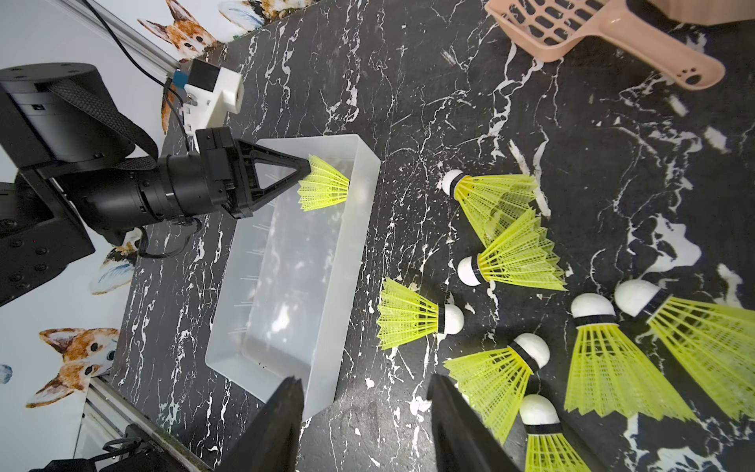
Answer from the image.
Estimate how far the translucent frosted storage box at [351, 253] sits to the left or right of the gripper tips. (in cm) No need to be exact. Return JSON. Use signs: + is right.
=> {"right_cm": -2}
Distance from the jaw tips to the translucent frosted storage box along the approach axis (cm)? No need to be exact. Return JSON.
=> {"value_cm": 20}
